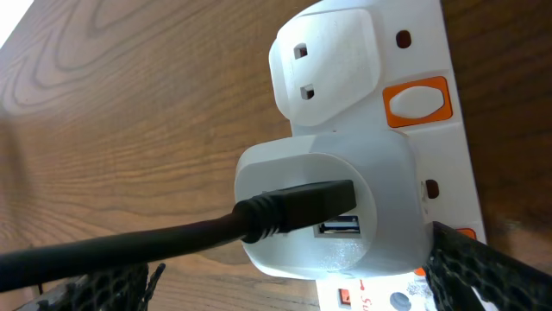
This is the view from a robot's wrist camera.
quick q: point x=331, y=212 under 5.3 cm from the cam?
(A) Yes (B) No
B
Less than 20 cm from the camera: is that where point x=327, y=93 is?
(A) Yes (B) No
A
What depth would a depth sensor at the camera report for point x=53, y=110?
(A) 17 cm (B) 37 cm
B
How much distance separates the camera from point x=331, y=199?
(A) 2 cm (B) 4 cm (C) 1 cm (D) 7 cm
D
